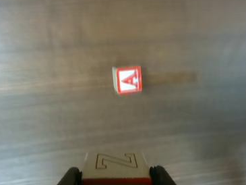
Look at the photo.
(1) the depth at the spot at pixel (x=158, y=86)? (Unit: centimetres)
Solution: 30 cm
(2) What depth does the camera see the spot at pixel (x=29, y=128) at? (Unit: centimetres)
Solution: 28 cm
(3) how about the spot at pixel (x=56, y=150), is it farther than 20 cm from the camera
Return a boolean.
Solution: True
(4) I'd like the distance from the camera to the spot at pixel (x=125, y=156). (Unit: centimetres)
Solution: 10 cm
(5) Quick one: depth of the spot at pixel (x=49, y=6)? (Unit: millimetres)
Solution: 259 mm
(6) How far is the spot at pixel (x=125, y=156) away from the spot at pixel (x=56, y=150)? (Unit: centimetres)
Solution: 22 cm
